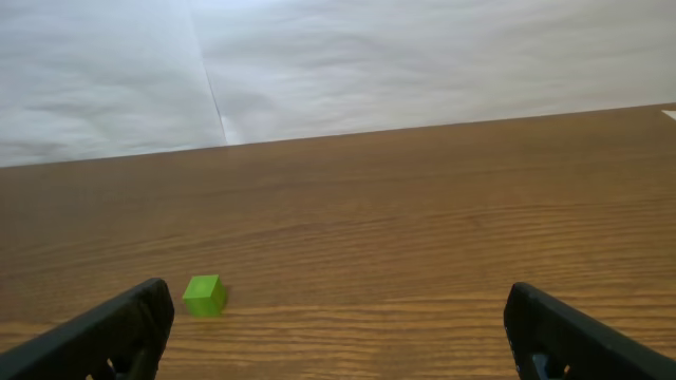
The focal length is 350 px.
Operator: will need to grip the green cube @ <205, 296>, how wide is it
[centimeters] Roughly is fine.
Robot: 4 cm
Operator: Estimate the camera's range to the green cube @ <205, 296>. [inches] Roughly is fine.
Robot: 12 in
